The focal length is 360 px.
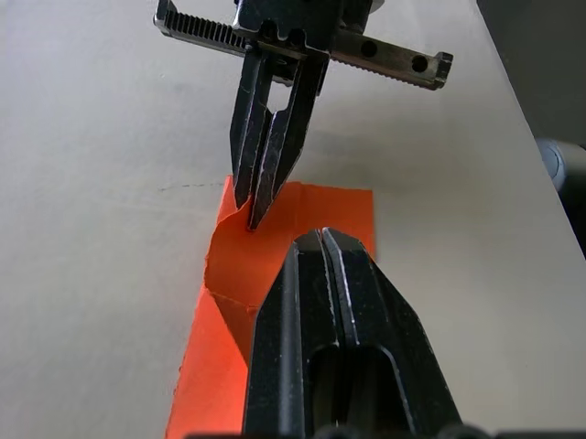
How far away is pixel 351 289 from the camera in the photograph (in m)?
0.066

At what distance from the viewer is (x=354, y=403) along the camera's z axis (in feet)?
0.203

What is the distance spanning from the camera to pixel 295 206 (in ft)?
0.578

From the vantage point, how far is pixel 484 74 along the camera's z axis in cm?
23.2

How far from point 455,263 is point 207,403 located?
0.116 metres

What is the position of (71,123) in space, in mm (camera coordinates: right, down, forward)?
(-124, -53, 202)

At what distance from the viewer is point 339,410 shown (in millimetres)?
63

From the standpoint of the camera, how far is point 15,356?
0.445 ft

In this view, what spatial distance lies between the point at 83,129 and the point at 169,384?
148 mm

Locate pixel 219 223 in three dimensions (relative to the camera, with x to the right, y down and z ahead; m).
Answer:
(-0.032, 0.002, 0.156)

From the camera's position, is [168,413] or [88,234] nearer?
[168,413]

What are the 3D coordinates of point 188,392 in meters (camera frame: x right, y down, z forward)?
(-0.038, 0.064, 0.132)

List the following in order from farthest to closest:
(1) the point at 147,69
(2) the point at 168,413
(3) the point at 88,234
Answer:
1. (1) the point at 147,69
2. (3) the point at 88,234
3. (2) the point at 168,413

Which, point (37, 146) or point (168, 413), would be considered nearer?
point (168, 413)

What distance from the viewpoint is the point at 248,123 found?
5.82 inches

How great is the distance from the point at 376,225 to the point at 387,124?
0.069 metres

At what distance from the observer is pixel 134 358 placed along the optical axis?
13.6 centimetres

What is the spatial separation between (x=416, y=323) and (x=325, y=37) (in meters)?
0.107

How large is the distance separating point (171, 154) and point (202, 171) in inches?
0.85

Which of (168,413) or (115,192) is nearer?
(168,413)

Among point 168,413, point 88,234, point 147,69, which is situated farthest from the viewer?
point 147,69

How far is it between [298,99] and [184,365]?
11.2cm

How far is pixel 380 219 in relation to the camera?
0.171 meters
